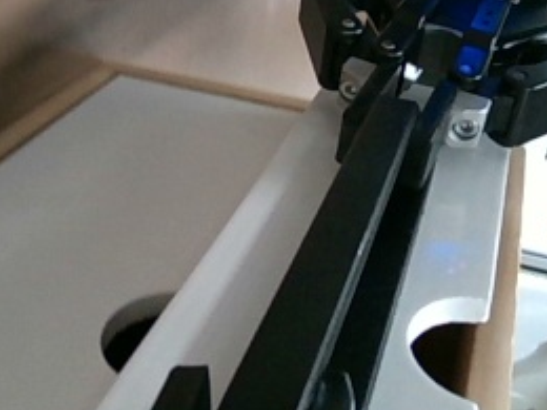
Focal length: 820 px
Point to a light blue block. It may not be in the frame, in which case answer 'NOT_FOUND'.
NOT_FOUND
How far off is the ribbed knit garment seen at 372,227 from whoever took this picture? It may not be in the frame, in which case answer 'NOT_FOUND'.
NOT_FOUND
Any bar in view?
Yes
